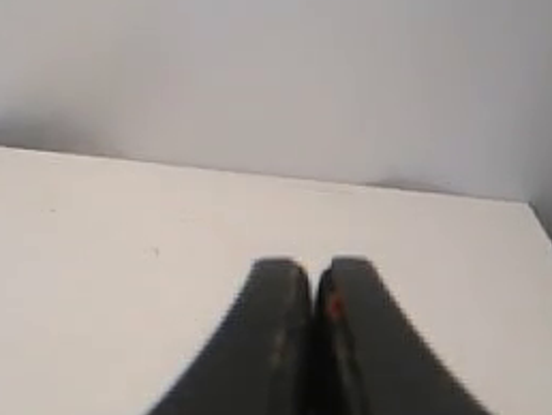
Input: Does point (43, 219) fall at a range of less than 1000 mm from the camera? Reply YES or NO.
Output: YES
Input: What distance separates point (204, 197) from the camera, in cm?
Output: approx. 75.2 cm
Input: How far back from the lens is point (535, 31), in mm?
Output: approx. 771 mm
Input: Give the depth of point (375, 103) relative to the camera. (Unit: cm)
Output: approx. 79.1 cm
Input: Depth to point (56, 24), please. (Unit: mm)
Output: approx. 744 mm
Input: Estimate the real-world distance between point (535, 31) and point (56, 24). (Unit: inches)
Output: approx. 13.8 in
